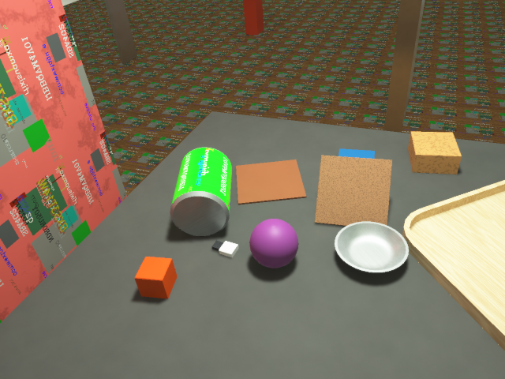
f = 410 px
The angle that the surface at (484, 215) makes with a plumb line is 90 degrees.
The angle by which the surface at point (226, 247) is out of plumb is 88 degrees.
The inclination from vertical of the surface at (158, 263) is 90 degrees.
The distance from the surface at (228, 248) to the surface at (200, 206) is 6.2 cm.
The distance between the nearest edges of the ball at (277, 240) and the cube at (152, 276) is 8.9 cm.
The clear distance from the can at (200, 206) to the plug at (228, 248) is 1.2 cm.
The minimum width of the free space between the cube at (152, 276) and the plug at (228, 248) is 5.6 cm.
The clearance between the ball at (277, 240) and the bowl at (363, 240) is 4.3 cm.
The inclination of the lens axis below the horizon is 37 degrees.
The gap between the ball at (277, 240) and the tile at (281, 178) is 8.7 cm.
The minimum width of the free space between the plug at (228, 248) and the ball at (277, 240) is 2.6 cm.
